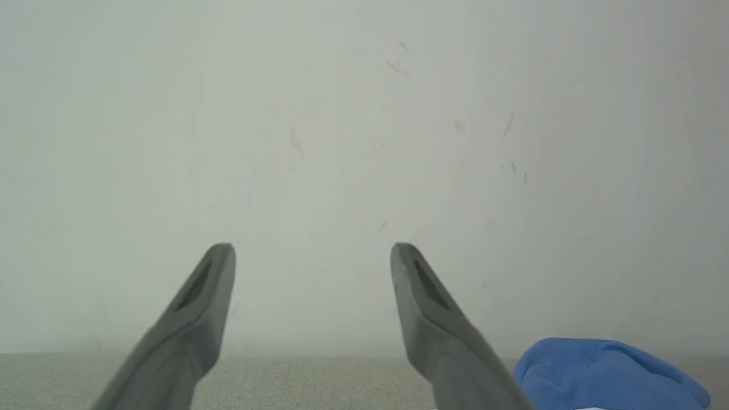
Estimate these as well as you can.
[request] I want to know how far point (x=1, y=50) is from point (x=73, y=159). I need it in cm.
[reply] 14.1 cm
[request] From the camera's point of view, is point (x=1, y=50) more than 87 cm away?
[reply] No
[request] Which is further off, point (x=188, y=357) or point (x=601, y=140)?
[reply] Point (x=601, y=140)
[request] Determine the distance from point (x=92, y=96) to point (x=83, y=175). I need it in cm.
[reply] 9.8 cm
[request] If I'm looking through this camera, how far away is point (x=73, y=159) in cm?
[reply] 44.6 cm
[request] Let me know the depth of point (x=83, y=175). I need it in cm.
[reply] 45.3 cm
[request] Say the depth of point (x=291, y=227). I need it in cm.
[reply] 51.2 cm
